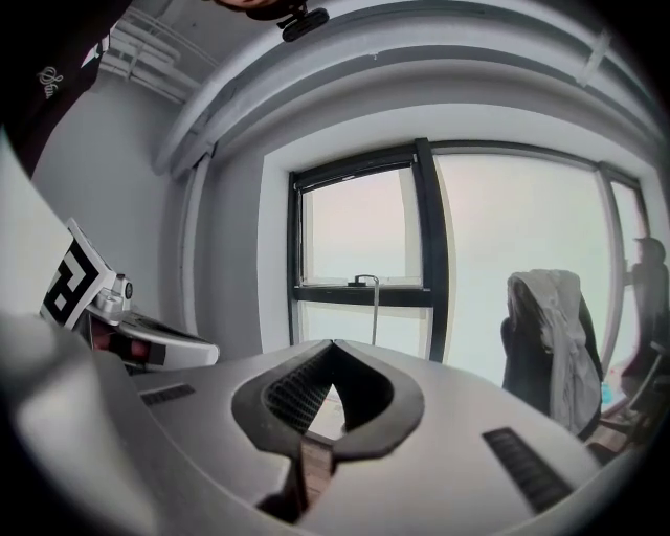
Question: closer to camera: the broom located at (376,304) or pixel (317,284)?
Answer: the broom located at (376,304)

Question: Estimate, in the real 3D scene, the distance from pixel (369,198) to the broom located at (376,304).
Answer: about 64.3 cm

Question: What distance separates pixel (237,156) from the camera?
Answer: about 99.7 cm

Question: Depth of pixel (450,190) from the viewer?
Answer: about 72.9 cm

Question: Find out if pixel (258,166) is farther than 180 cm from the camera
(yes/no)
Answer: no

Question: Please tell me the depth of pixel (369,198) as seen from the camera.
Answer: about 94.5 cm

